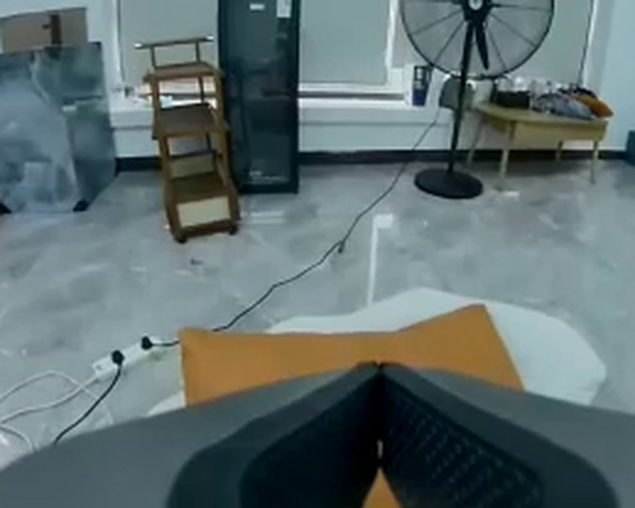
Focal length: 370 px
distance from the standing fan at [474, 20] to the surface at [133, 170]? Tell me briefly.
That's roughly 7.3 ft.

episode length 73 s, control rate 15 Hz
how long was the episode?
73 s

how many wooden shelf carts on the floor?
There's one.

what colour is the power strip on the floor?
It's white.

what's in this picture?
A gripper's view of a room with a grey floor, an orange cushion-like item on something white up close, and a wooden shelf cart, a tall dark cabinet, a fan and a low table by the far wall.

